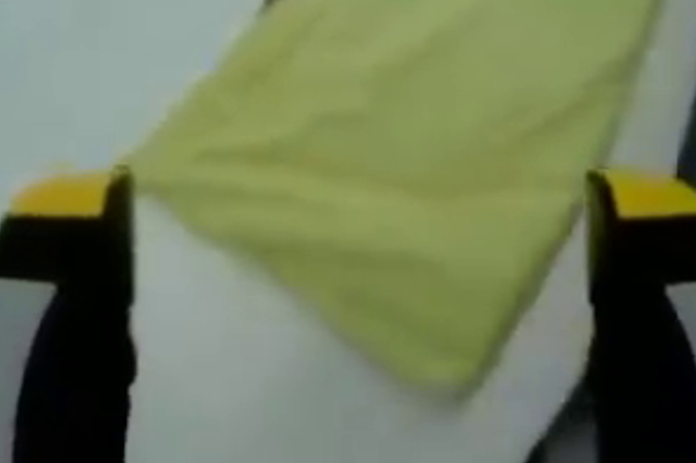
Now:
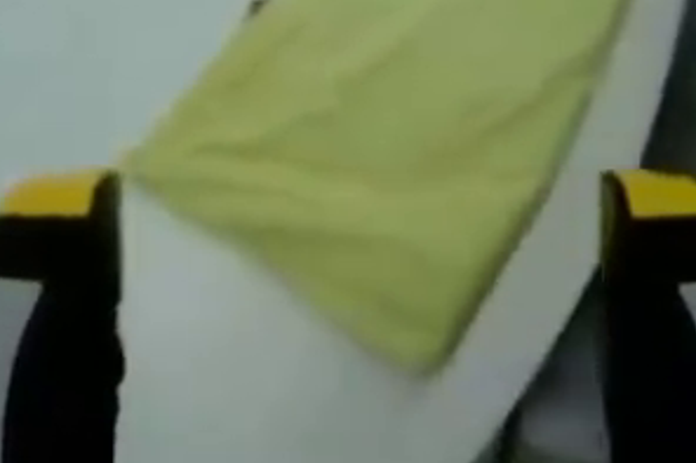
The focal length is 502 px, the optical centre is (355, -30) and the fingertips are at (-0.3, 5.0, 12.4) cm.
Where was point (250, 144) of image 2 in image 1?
[261, 148]
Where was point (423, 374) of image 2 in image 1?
[453, 401]
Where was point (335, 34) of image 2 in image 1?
[358, 28]
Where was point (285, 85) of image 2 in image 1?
[303, 83]
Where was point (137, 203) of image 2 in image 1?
[147, 207]
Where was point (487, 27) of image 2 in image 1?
[520, 24]
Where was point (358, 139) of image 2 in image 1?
[382, 143]
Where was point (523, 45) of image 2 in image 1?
[557, 45]
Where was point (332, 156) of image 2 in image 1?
[355, 162]
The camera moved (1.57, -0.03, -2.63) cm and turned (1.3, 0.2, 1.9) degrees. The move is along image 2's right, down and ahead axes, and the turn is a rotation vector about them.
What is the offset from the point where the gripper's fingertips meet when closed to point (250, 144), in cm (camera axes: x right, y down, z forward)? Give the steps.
Match in image 1: (261, 148)
Lens distortion: too large to triangulate
Depth ≈ 27.1 cm
Right of the camera ≈ -6.0 cm
Down from the camera ≈ 10.0 cm
From the fingertips = (right, down, depth) - fingertips = (-6.0, 10.0, 27.1) - (-0.3, 5.0, 12.4) = (-5.7, 5.0, 14.7) cm
Between the fingers? no
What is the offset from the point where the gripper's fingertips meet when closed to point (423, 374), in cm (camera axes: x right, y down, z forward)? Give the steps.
Match in image 1: (453, 401)
Lens distortion: too large to triangulate
Depth ≈ 18.0 cm
Right of the camera ≈ 3.2 cm
Down from the camera ≈ 19.3 cm
From the fingertips = (right, down, depth) - fingertips = (3.2, 19.3, 18.0) - (-0.3, 5.0, 12.4) = (3.5, 14.3, 5.6) cm
Between the fingers? no
